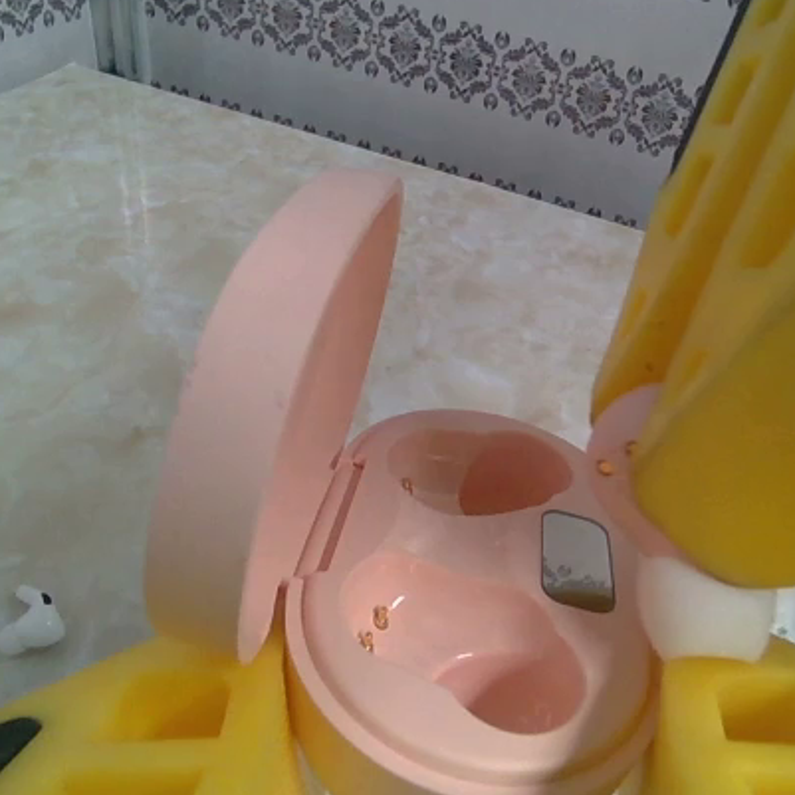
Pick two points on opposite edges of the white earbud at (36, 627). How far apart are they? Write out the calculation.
Physical size ≈ 1.8 cm
Edges: (17, 620), (63, 638)
Size in the image = sqrt((63 - 17)^2 + (638 - 620)^2) = 49 px
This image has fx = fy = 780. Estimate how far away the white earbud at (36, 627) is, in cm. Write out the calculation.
Depth = focal length * physical size / size in the image = 780 * 1.8 / 49 = 28.7 cm
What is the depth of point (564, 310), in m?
0.55
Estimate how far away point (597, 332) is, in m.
0.53
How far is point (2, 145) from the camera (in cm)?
59.7
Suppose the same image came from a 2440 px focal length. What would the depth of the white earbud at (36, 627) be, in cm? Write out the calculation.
Depth = focal length * physical size / size in the image = 2440 * 1.8 / 49 = 89.6 cm
